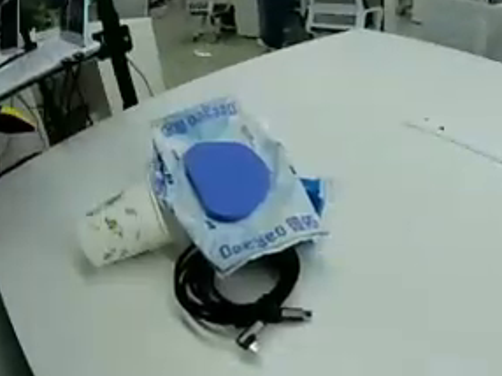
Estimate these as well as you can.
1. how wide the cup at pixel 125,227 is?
The true width of the cup at pixel 125,227 is 2.2 inches.
